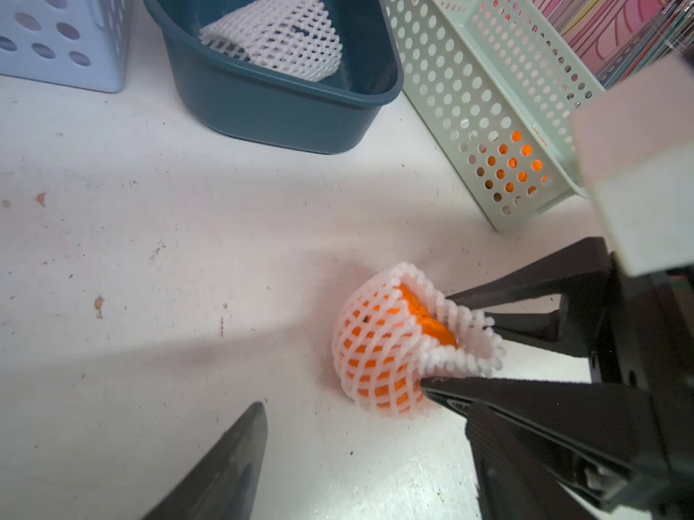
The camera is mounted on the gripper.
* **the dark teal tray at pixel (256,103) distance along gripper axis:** 0.138m
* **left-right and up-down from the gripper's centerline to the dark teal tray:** 0.068m left, 0.085m up
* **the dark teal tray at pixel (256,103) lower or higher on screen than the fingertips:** higher
